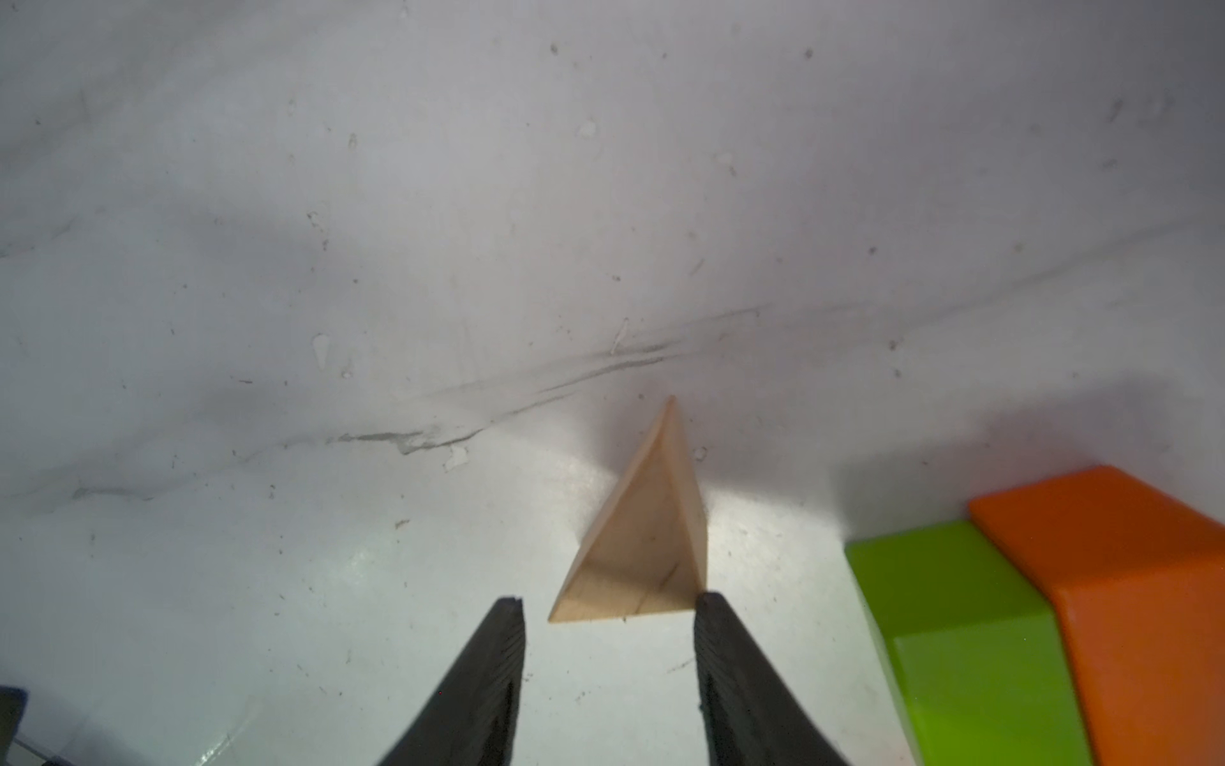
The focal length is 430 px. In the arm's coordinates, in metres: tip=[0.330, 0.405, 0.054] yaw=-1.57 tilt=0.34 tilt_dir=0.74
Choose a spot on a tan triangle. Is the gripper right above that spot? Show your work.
Tan triangle: pixel (645, 531)
Going straight down, the gripper lands at: (613, 599)
Offset right in the image ≈ 0.008 m
Offset up in the image ≈ 0.018 m
Image right, in the arm's axes = (cos(yaw), sin(yaw)) = (cos(-1.57), sin(-1.57)) = (0.001, -1.000)
Image up, in the arm's axes = (-sin(yaw), cos(yaw)) = (1.000, 0.001)
Move = offset right × image right + offset up × image up = 0.008 × (0.001, -1.000) + 0.018 × (1.000, 0.001) = (0.018, -0.008) m
Target = tip + move = (0.330, 0.405) + (0.018, -0.008) = (0.348, 0.397) m
Length of the move = √(0.018² + (-0.008)²) = 0.01970 m
Lined up (within 0.02 m)? 0.01970 < 0.02, so yes
